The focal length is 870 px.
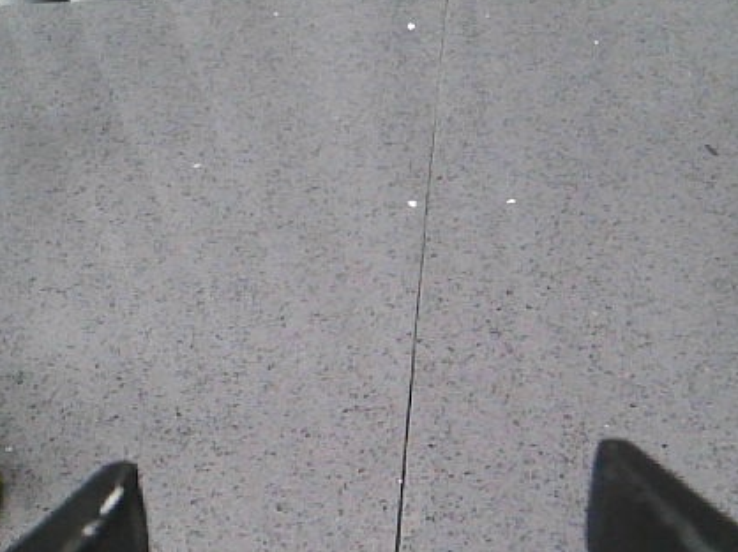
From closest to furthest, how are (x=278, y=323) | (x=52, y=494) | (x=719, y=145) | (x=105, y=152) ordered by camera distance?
(x=52, y=494), (x=278, y=323), (x=719, y=145), (x=105, y=152)

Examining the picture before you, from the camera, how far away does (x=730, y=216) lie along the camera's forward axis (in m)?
0.488

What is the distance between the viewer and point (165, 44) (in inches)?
25.77

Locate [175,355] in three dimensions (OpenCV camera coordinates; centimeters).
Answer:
(-10.4, 4.3, 46.7)

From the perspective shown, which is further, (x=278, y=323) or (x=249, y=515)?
(x=278, y=323)

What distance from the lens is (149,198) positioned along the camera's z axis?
550 mm

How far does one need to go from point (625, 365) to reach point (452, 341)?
0.087 m

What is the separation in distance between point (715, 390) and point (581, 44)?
280 mm

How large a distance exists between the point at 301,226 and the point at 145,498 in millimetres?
184

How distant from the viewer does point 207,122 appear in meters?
0.591

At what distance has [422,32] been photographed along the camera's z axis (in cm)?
63.0

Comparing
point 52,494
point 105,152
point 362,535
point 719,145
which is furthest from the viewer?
point 105,152

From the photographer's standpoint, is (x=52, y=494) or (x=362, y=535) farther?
(x=52, y=494)

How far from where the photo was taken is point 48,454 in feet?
1.433

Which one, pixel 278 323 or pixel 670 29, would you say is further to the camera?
pixel 670 29

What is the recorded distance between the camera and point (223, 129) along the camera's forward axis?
585 mm

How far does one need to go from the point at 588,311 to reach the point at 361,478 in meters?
0.150

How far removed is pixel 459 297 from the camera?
0.472 m

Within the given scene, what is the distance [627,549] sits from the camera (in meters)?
0.100

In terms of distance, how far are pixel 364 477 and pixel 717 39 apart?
38.8 cm

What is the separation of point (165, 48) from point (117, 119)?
0.081 meters

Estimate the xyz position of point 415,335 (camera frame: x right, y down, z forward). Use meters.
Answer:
(0.025, 0.032, 0.459)

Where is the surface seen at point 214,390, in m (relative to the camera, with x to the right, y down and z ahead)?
(-0.080, 0.060, 0.450)
